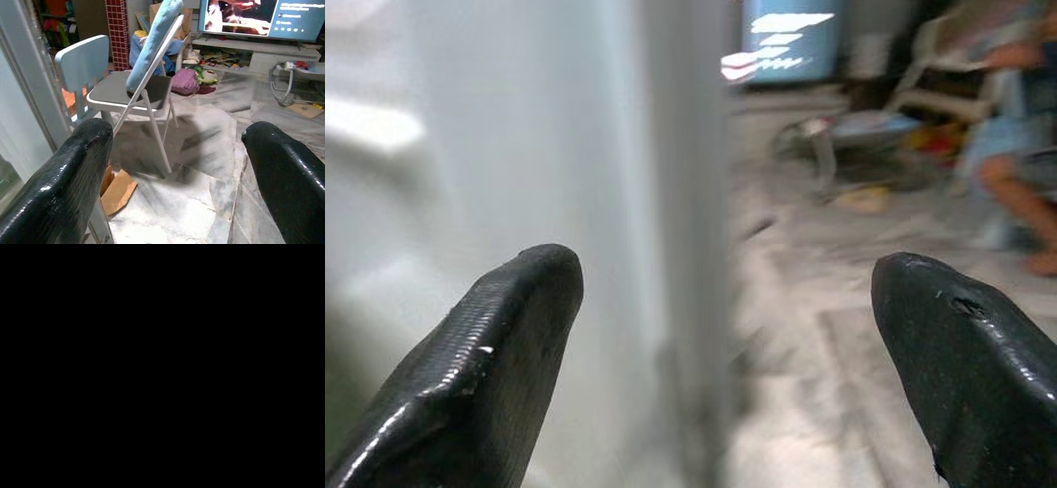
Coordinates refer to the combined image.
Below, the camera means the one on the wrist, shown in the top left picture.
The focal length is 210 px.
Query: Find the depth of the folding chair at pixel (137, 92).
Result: Close to 0.810 metres.
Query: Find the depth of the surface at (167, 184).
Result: Close to 1.014 metres.
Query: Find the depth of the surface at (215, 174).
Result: Close to 1.066 metres.
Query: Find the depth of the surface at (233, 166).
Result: Close to 1.106 metres.
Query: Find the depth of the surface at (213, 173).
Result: Close to 1.068 metres.
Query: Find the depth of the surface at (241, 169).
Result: Close to 1.088 metres.
